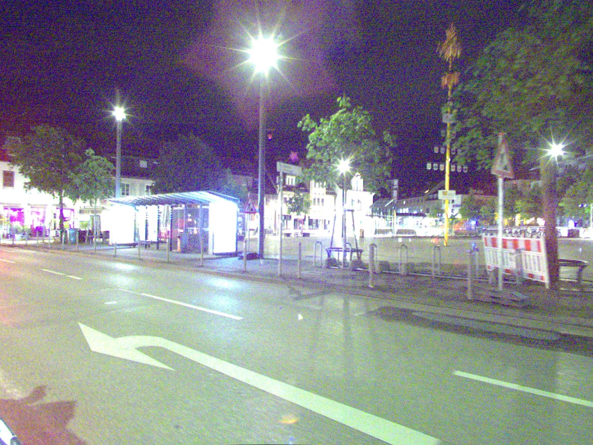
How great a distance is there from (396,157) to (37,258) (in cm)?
1533

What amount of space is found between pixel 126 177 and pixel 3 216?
1159 centimetres

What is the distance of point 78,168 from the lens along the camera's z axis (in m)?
23.3

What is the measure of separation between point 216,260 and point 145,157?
105ft

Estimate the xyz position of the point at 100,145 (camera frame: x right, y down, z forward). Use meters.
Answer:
(-21.77, -8.32, 39.69)

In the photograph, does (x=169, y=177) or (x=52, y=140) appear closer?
(x=52, y=140)

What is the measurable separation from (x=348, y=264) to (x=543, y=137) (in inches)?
232

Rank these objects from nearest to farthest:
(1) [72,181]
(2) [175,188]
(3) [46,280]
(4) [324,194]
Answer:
(3) [46,280]
(1) [72,181]
(2) [175,188]
(4) [324,194]

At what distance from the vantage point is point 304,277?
965cm

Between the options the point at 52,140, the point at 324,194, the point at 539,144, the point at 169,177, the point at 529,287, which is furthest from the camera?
the point at 324,194

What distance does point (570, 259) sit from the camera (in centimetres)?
906

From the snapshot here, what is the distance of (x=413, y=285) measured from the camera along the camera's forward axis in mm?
8614

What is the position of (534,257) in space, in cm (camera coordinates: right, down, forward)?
(527, 75, 860)

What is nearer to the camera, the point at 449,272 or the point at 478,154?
the point at 478,154

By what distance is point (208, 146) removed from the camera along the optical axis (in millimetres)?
35422

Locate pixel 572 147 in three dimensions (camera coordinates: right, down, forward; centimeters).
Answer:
(658, -176, 932)

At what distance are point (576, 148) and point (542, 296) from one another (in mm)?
4076

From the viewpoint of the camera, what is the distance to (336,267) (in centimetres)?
1149

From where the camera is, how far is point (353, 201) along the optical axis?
63.6 metres

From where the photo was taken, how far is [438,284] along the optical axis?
858 cm

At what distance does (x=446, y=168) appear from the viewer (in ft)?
78.3

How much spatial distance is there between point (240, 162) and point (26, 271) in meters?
44.6

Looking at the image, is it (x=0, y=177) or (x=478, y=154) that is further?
(x=0, y=177)
